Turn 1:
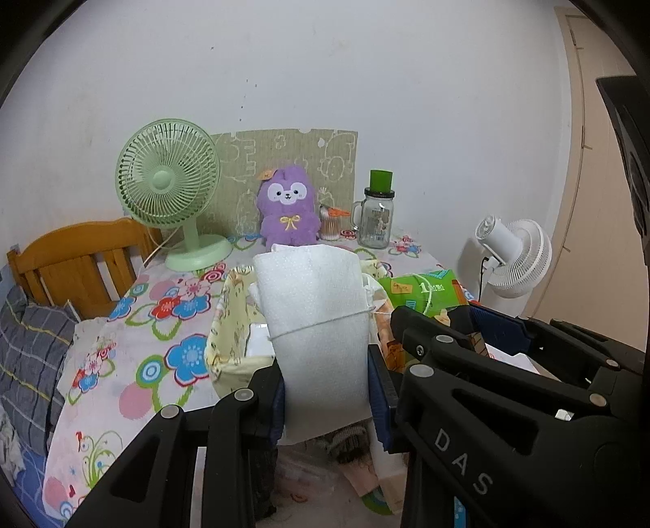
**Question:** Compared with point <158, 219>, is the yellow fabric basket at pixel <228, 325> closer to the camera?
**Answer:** yep

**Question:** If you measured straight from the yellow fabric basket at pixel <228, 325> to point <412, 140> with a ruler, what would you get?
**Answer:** approx. 0.671 meters

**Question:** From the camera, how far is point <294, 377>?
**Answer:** approx. 0.090 meters

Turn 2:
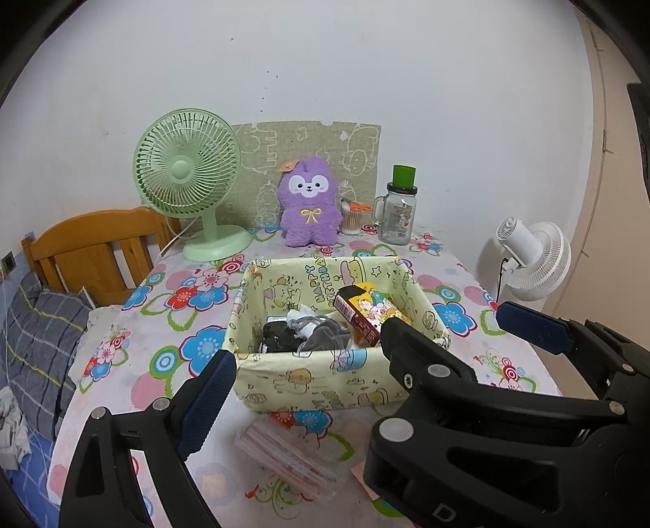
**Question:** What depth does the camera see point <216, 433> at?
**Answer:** approx. 0.207 meters

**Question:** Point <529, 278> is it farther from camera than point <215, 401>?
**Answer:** yep

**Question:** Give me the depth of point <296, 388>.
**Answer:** approx. 0.200 meters

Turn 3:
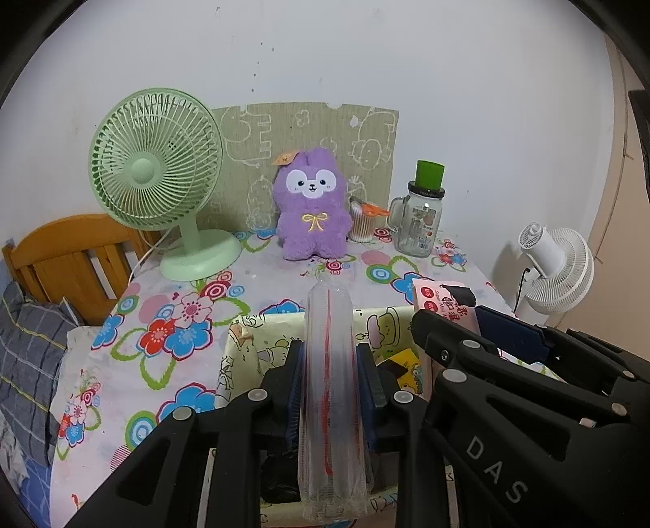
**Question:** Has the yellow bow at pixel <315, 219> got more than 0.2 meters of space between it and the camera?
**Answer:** yep

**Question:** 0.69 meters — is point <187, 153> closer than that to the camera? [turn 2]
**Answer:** yep

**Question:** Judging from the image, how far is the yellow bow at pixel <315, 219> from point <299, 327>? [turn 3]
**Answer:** approx. 0.262 meters

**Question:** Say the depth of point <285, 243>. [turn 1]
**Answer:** approx. 0.544 meters

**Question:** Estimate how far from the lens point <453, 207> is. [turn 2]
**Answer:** approx. 0.687 meters

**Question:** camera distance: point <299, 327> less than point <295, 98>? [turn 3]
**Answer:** yep

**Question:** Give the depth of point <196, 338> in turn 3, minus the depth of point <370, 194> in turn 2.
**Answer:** -0.352 meters

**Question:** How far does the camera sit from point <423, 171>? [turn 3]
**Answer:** approx. 0.389 meters

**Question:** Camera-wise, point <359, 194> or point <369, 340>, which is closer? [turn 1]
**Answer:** point <369, 340>

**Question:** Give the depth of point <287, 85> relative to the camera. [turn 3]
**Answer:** approx. 0.370 meters

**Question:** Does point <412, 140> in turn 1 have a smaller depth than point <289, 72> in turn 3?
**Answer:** nope

